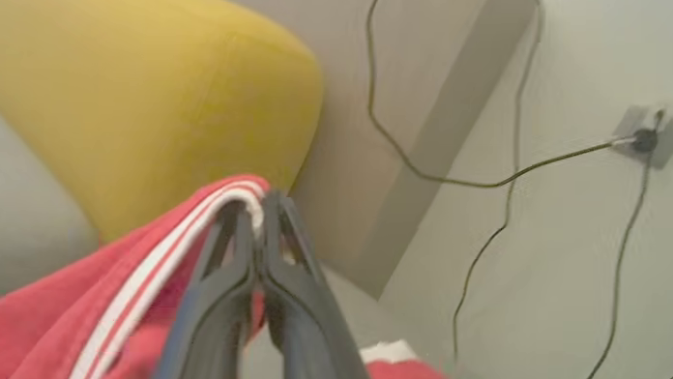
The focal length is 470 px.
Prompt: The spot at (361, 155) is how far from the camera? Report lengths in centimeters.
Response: 80.2 cm

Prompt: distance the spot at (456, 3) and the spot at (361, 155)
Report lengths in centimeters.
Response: 26.9 cm

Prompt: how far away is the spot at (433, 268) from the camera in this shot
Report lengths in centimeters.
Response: 100.5 cm

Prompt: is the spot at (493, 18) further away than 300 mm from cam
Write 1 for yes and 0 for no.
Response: 1

